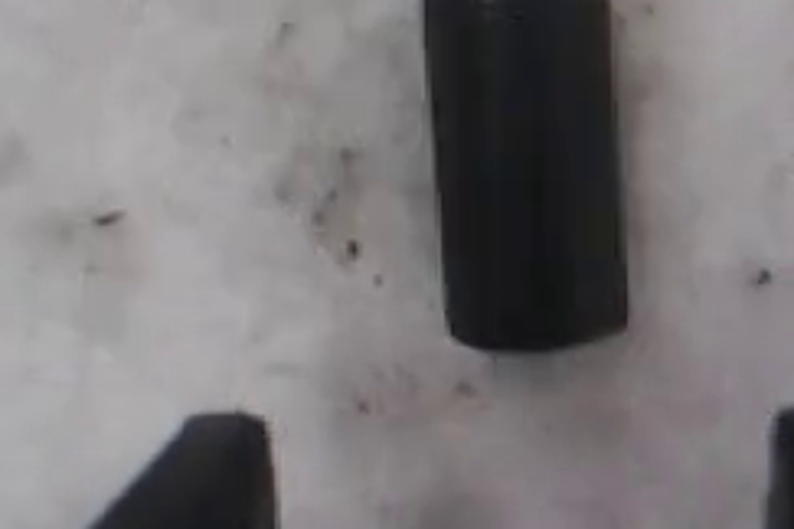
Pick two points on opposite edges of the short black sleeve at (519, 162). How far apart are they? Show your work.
Actual span: about 1.8 cm
Endpoints: (434, 168), (620, 155)
Span in pixels = sqrt((620 - 434)^2 + (168 - 155)^2) = 186 px
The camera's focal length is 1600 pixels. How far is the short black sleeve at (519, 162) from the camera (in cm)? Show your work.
Distance from the camera = focal length * actual span / span in pixels = 1600 * 1.8 / 186 = 15.5 cm
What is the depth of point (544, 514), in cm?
16.6
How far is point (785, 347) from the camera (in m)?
0.167
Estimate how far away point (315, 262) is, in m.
0.160
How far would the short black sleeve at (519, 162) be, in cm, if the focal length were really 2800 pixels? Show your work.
Distance from the camera = focal length * actual span / span in pixels = 2800 * 1.8 / 186 = 27.1 cm
